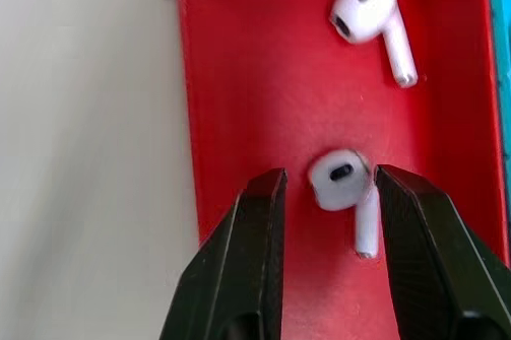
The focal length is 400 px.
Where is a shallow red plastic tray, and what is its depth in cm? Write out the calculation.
Pixel: (281, 93)
Endpoints: (193, 156), (498, 131)
Span in the image = sqrt((498 - 193)^2 + (156 - 131)^2) = 306 px
Actual span: about 8.7 cm
Depth = focal length * actual span / span in the image = 400 * 8.7 / 306 = 11.4 cm
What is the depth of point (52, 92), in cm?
11.8
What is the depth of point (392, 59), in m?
0.13
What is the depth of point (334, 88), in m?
0.13
